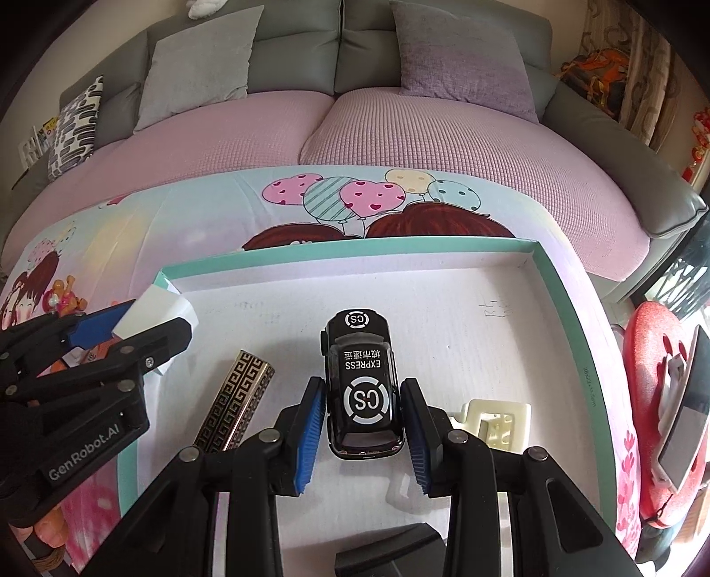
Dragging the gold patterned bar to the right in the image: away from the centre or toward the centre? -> toward the centre
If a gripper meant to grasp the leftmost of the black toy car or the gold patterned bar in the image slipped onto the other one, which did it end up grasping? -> the black toy car
